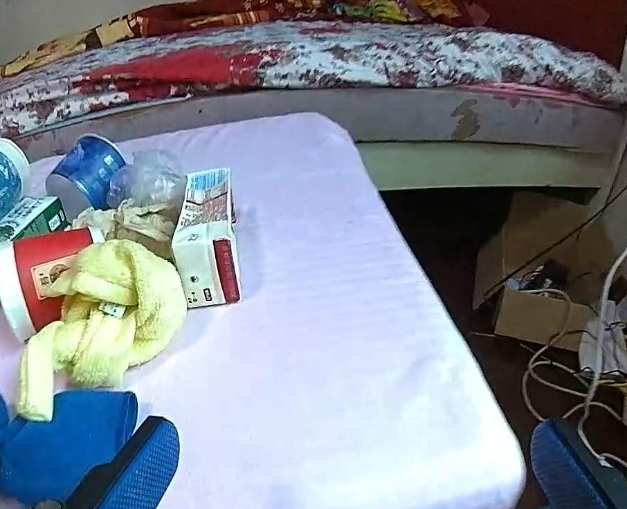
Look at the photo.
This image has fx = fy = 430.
1. How far would I have to move to get from the pink-covered low table at [349, 374] to point [374, 395] in a straight line, in cm? Roughly is fine.
2 centimeters
2. How far would I have to move to get from point [254, 270] to point [397, 41] in a straight line?
A. 35 centimeters
B. 60 centimeters
C. 20 centimeters
D. 102 centimeters
B
3. How far would I have to move to get from point [434, 424] to point [511, 66] in a straight line?
A. 323 centimeters
B. 154 centimeters
C. 73 centimeters
D. 679 centimeters
C
